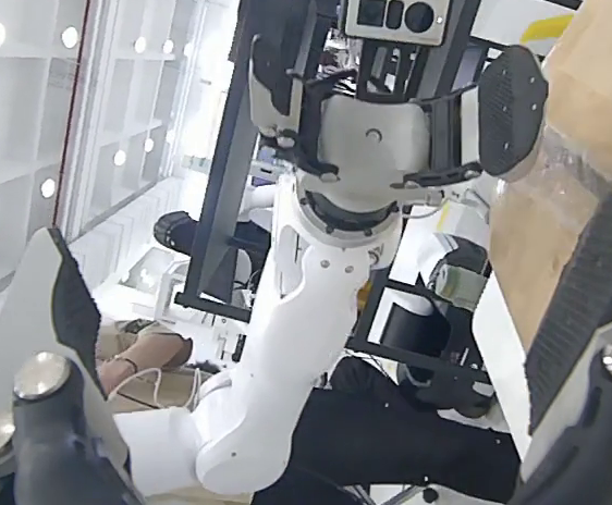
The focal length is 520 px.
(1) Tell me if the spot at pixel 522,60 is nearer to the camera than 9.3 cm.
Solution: no
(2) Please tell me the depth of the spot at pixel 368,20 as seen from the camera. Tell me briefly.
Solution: 29.5 cm from the camera.
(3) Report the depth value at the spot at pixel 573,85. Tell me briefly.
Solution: Looks like 30.8 cm.
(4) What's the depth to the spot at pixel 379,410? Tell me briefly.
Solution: The camera is 108.2 cm from the spot at pixel 379,410.
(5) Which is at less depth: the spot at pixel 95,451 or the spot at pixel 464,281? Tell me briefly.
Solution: The spot at pixel 95,451 is the nearer one.
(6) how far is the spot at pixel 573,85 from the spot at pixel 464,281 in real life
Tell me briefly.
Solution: I get 81.6 cm.
